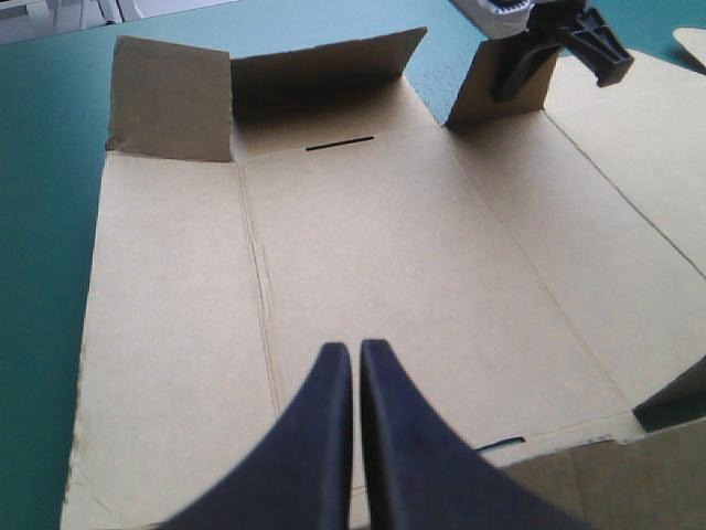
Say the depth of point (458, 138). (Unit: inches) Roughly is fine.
That's 19 in.

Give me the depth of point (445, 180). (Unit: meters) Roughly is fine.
It's about 0.43 m away.

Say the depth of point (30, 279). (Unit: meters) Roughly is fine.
Roughly 0.37 m.

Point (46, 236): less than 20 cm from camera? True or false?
false

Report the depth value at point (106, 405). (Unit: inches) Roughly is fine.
12 in, roughly.

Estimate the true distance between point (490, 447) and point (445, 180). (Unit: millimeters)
About 217 mm, straight-line.

